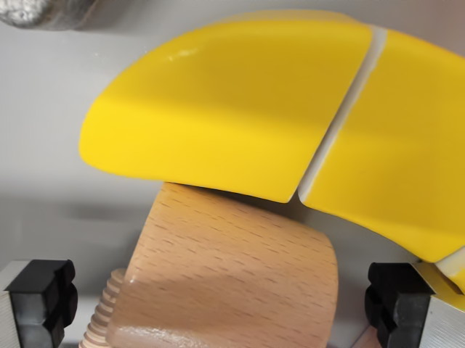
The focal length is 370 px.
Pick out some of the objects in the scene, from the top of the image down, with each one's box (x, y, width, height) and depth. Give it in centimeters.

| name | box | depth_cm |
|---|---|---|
| gray stone-like object | [0, 0, 97, 30] | 7.2 |
| yellow toy banana | [80, 11, 385, 278] | 7.2 |
| wooden block | [107, 183, 231, 165] | 7.7 |
| ridged beige plastic part | [78, 269, 48, 79] | 10.7 |

